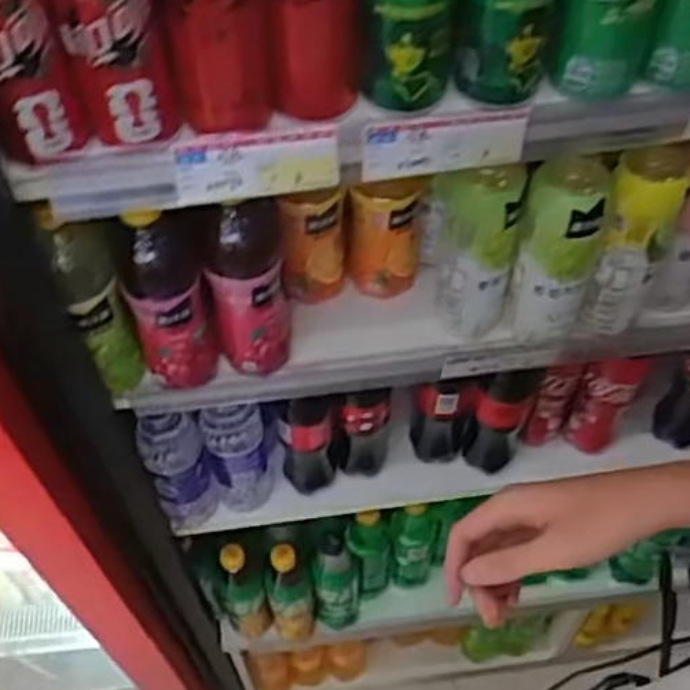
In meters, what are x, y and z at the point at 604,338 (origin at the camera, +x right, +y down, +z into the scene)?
(0.228, -0.004, 0.777)

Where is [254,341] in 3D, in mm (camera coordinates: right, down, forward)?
(-75, -2, 721)

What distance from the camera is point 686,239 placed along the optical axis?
2.332 feet

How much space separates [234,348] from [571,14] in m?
0.358

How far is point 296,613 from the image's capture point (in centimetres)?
111.6

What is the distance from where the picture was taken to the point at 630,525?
1.750ft

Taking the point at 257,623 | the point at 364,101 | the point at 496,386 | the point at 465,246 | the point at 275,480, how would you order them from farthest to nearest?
the point at 257,623
the point at 275,480
the point at 496,386
the point at 465,246
the point at 364,101

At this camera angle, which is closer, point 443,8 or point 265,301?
point 443,8

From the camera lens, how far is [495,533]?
0.572 m

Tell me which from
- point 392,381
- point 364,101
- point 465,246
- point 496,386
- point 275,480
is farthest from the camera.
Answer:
point 275,480

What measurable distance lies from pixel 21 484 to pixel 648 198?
1.695ft

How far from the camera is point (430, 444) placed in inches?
39.50

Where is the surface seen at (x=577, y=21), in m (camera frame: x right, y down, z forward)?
(0.137, -0.189, 0.537)

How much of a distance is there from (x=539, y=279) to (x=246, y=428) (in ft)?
1.105

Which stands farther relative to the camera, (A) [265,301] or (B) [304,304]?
(B) [304,304]

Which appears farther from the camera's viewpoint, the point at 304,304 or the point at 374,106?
the point at 304,304

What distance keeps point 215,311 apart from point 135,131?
182 millimetres

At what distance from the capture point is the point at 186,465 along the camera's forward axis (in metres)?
0.886

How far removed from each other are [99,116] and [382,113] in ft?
0.584

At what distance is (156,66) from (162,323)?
21.0 cm

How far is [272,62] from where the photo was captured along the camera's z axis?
536mm

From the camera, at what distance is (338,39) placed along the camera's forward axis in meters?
0.533

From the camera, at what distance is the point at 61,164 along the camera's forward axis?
0.551 meters
